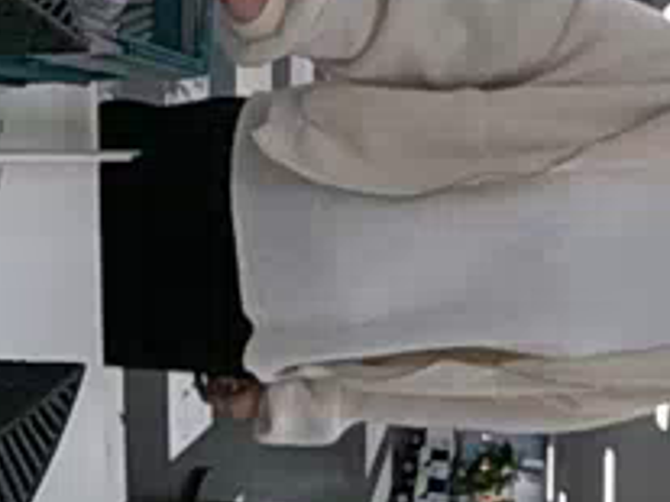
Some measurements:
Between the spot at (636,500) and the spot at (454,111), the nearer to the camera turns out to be the spot at (454,111).
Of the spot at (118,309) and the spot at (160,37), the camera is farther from the spot at (118,309).
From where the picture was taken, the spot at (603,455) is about 865cm away.
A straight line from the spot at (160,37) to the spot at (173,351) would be 51cm long.
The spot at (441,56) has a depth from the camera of 74cm.
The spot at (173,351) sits 91cm from the camera.
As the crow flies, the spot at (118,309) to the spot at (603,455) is 884cm.
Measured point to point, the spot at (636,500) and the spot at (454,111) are 741cm apart.
